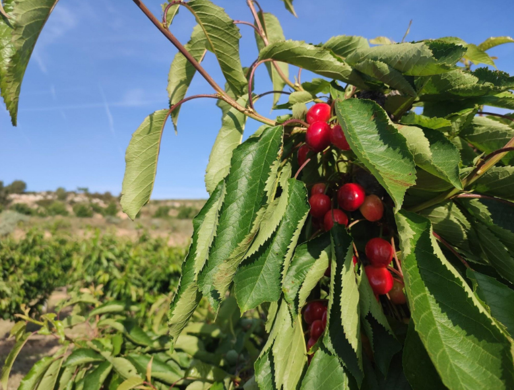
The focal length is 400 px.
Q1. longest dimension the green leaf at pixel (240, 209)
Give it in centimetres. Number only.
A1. 12.6

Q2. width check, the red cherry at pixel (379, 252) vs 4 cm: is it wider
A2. no

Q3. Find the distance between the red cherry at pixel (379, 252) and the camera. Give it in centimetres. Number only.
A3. 29.7

